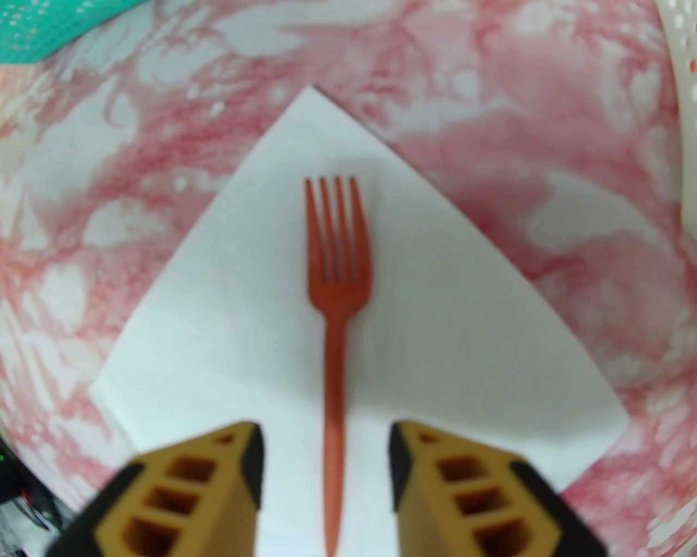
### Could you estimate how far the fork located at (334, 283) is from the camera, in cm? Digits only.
12.7

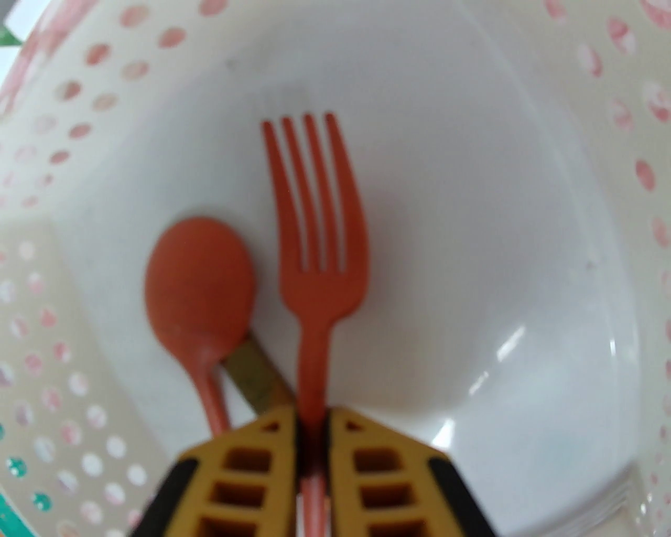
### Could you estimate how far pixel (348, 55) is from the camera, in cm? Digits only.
8.2

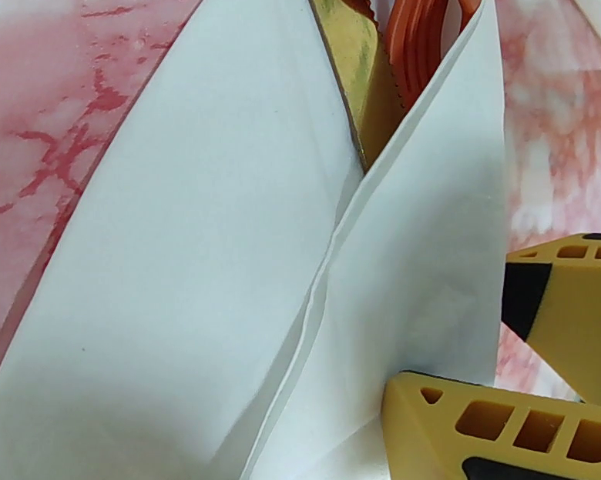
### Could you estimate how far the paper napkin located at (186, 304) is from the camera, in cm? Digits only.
7.6

